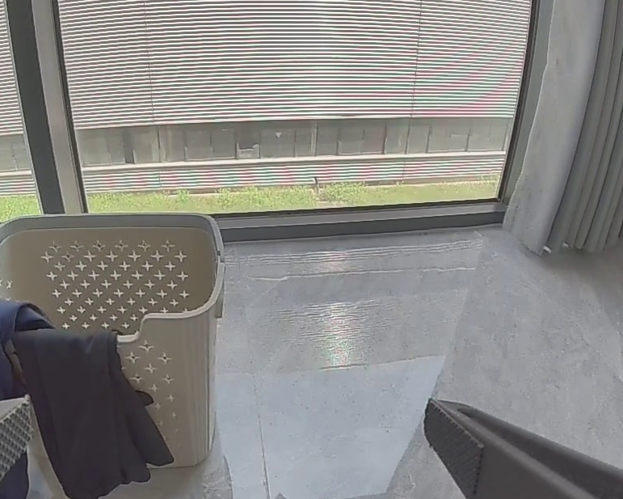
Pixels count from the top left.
Estimate the real-world distance between the surface at column 97, row 398 and the surface at column 566, row 110. I need it in millimetres.

1245 mm

What's the distance from my viewpoint to the surface at column 300, row 352? I need it in millimetres.

897 mm

What is the distance between the camera and the surface at column 288, row 11? I need it in millimetres.

1008 mm

